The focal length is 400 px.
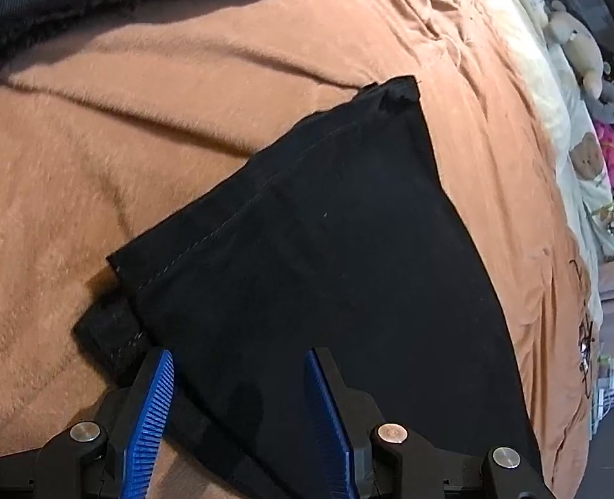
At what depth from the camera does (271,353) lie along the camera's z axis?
0.520 ft

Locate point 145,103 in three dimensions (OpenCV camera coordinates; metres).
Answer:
(-0.063, -0.060, 0.145)

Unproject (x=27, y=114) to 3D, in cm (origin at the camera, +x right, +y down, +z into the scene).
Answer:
(-9.3, -4.8, 10.7)

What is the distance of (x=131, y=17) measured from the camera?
146mm

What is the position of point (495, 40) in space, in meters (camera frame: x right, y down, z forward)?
(0.438, -0.446, 0.728)

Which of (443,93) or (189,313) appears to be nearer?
(189,313)

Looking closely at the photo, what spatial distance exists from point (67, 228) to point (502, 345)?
1.252ft

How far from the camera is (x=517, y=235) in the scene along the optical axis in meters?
0.497

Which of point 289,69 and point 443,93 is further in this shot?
point 443,93

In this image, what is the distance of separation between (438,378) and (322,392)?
18.4 cm

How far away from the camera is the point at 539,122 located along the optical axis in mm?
809

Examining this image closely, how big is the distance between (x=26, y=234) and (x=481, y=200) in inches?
16.92

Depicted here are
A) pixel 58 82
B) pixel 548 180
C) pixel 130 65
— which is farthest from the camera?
pixel 548 180

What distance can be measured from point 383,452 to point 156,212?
11.2 centimetres

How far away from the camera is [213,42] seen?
0.182 metres

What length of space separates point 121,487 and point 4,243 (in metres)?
0.084

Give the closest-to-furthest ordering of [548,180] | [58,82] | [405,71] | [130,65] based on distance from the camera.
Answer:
[58,82] < [130,65] < [405,71] < [548,180]

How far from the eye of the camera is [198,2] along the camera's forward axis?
180 millimetres

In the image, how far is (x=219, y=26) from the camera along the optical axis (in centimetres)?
18.8

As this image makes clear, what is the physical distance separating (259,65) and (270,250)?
0.109 metres

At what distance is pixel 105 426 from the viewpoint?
0.072 meters

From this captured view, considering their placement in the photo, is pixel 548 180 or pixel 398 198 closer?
pixel 398 198

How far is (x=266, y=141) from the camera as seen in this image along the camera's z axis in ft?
0.632
